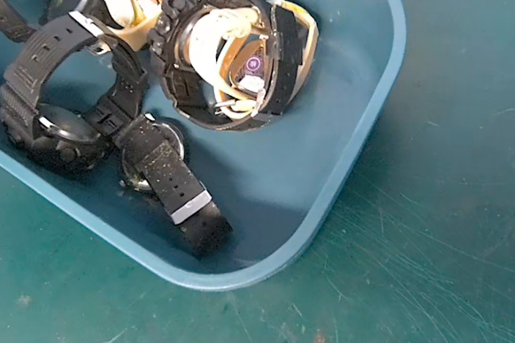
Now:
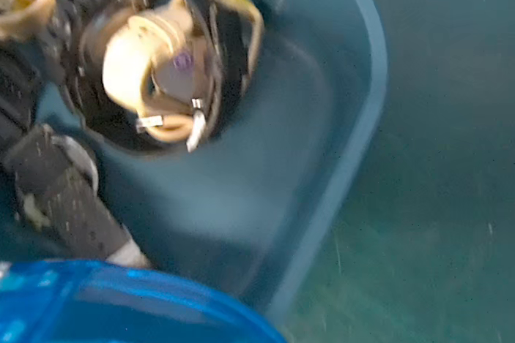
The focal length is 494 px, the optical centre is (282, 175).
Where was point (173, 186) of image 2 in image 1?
[245, 161]
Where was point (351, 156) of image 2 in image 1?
[378, 103]
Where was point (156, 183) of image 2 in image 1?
[232, 160]
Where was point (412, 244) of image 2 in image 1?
[450, 212]
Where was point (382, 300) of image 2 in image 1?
[422, 261]
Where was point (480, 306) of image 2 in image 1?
out of view
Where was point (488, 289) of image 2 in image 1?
out of view
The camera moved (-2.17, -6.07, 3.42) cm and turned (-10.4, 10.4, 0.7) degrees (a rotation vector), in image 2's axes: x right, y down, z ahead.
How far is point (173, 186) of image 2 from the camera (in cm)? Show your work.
Same point in image 1: (245, 161)
Lens distortion: small
Without the rotation = (245, 161) rotated by (10.4, -10.4, -0.7) degrees = (150, 69)
Parallax in y = 69 − 186 = -117 px
Pixels from centre = 69 − 175 = -106 px
Depth = (focal length × move down − pixels from centre × move ahead) / parallax = (494 × (-6.07) − (-106) × 3.42) / (-117) = (-2998.58 − (-362.52)) / (-117) = -2636.06 / (-117) = 22.5 cm
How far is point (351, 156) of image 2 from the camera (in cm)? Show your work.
Same point in image 1: (378, 103)
Lens distortion: small
Without the rotation = (378, 103) rotated by (10.4, -10.4, -0.7) degrees = (288, 9)
Parallax in y = 9 − 156 = -147 px
Pixels from centre = 9 − 175 = -166 px
Depth = (focal length × move down − pixels from centre × move ahead) / parallax = (494 × (-6.07) − (-166) × 3.42) / (-147) = (-2998.58 − (-567.72)) / (-147) = -2430.86 / (-147) = 16.5 cm
